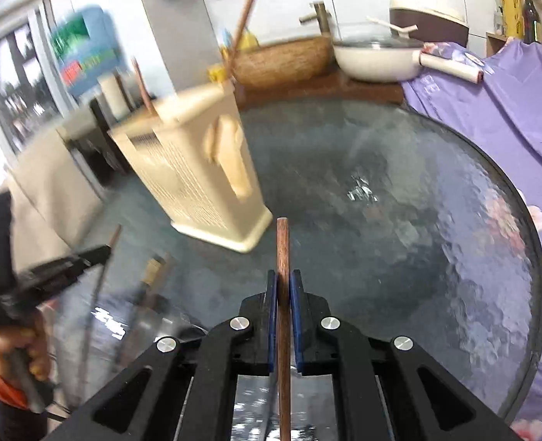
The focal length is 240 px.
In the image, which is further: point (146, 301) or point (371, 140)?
point (371, 140)

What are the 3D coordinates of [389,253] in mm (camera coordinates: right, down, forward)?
(112, 32, 206)

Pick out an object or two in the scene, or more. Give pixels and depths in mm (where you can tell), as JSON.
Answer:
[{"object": "holder", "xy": [201, 175], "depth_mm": 186}, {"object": "purple floral cloth", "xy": [514, 120]}, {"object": "white pan", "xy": [375, 58], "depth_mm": 467}]

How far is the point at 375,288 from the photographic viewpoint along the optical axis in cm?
18.8

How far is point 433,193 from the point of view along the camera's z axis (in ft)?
0.783

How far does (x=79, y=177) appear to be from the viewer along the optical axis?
0.858 metres

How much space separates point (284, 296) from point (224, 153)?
0.437 ft

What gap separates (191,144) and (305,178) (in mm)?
188

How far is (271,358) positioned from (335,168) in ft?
0.962

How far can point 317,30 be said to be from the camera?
0.773 meters

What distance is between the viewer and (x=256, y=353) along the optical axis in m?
0.066

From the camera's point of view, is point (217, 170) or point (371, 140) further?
point (371, 140)

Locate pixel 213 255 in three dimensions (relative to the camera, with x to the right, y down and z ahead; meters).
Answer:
(-0.066, 0.040, 0.265)

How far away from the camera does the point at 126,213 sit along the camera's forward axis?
15.54 inches

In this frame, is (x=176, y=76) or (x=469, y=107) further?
(x=176, y=76)

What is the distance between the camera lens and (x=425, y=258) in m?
0.189

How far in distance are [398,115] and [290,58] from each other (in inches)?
14.96

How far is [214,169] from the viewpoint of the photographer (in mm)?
189
